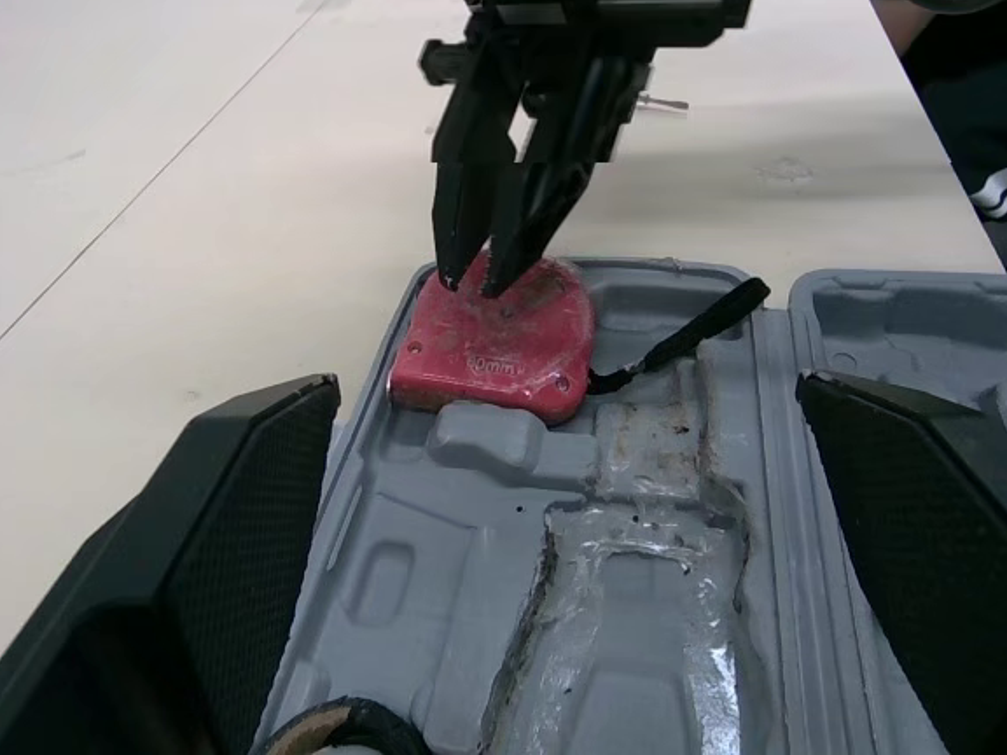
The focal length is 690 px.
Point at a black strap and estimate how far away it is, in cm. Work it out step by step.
Pixel: (738, 304)
Edges: (587, 391), (768, 288)
Apparent size = √((768 − 587)² + (391 − 288)²) = 208 px
Physical size ≈ 6.6 cm
Depth = focal length × physical size / apparent size = 690 × 6.6 / 208 = 21.9 cm
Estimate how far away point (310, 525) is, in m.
0.09
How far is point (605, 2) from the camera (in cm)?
17.6
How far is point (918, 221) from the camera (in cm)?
27.6
